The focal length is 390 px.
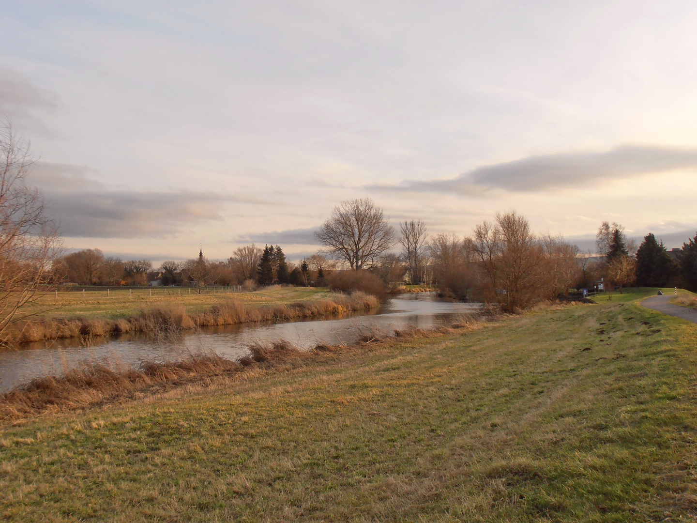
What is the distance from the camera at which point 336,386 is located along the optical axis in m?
10.3

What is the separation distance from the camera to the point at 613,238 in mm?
56219

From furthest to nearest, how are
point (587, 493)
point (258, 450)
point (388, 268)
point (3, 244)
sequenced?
point (388, 268) → point (3, 244) → point (258, 450) → point (587, 493)

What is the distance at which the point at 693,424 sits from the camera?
176 inches

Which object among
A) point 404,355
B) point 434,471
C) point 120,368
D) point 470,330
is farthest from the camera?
point 470,330

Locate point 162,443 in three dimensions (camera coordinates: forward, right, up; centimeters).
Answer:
(679, -320, -314)

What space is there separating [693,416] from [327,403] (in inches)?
248

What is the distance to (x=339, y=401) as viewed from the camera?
8.87m

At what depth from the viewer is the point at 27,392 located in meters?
10.2

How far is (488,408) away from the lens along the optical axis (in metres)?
7.68

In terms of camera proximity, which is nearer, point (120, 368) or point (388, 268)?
point (120, 368)

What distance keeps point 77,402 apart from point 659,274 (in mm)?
58796

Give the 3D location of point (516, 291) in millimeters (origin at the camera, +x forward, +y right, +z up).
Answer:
(33750, 14413, -2551)

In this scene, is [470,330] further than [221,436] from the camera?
Yes

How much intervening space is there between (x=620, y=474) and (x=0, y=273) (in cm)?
1281

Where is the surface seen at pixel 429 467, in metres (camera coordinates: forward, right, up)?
(5.20, 1.07, -2.72)

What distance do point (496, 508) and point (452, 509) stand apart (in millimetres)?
402

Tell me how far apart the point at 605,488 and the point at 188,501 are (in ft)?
15.0

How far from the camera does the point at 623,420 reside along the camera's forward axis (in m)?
5.08

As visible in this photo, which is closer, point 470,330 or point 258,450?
point 258,450

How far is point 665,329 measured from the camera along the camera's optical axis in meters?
11.9

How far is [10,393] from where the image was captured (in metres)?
10.0

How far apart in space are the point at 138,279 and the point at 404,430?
277 feet
